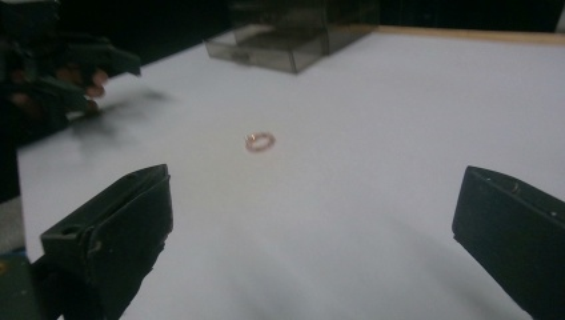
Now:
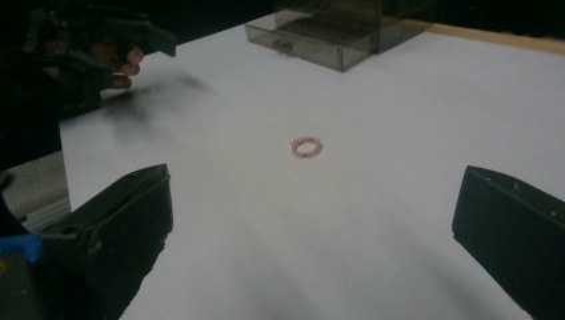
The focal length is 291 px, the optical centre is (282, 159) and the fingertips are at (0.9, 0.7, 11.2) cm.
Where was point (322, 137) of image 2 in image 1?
[275, 132]
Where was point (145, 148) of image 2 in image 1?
[113, 158]
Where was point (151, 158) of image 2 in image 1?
[119, 166]
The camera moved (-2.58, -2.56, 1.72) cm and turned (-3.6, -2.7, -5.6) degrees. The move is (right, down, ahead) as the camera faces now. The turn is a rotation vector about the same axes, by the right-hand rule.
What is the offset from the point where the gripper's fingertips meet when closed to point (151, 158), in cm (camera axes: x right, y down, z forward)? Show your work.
In image 1: (119, 166)
Lens distortion: small
With the camera's turn undone = (119, 166) rotated by (3.6, 2.7, 5.6) degrees = (137, 133)
Shift in y = 133 − 158 = -25 px
Pixels from centre = 133 − 159 = -26 px
Depth = (focal length × move down − pixels from centre × move ahead) ÷ shift = (291 × (-2.56) − (-26) × 1.72) ÷ (-25) = (-744.96 − (-44.72)) ÷ (-25) = -700.24 ÷ (-25) = 28.0 cm
Right of the camera = (x − centre x) × depth ÷ focal length = (151 − 282) × 28.0 ÷ 291 = -12.6 cm
Down from the camera = (y − centre y) × depth ÷ focal length = (158 − 159) × 28.0 ÷ 291 = -0.1 cm
From the fingertips = (right, down, depth) − fingertips = (-12.6, -0.1, 28.0) − (0.9, 0.7, 11.2) = (-13.5, -0.8, 16.8) cm
If I closed now, would that point be between the fingertips? no
